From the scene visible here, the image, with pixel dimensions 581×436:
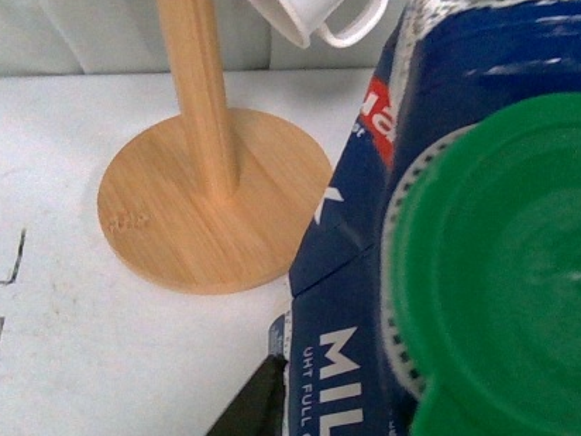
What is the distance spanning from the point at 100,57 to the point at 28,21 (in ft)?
0.145

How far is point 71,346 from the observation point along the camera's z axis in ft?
0.861

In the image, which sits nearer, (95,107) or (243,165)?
(243,165)

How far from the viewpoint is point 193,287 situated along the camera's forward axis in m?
0.269

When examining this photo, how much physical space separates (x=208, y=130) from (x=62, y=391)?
0.434 ft

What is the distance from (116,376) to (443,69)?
0.231 metres

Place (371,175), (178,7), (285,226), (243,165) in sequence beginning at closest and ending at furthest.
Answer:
(371,175) → (178,7) → (285,226) → (243,165)

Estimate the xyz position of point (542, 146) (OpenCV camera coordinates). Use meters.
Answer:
(0.021, -0.006, 0.047)

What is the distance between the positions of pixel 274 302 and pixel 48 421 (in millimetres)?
111

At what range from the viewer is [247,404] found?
83mm

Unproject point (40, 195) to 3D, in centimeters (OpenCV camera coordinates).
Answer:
(-13.9, -1.2, 32.0)

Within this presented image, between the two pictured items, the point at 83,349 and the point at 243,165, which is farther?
the point at 243,165

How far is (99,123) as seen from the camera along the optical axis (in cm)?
35.5

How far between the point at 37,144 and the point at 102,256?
9.7 centimetres

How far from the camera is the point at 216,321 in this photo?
0.270 m

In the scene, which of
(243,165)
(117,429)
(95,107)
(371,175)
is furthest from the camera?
(95,107)

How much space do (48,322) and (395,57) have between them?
0.234m

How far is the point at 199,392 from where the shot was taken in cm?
24.7

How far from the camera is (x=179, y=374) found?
0.253 m

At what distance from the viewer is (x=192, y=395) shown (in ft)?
0.810

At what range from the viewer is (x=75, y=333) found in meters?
0.267

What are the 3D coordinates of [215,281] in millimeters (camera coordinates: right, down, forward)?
(-35, 30, 269)

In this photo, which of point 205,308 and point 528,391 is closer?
point 528,391
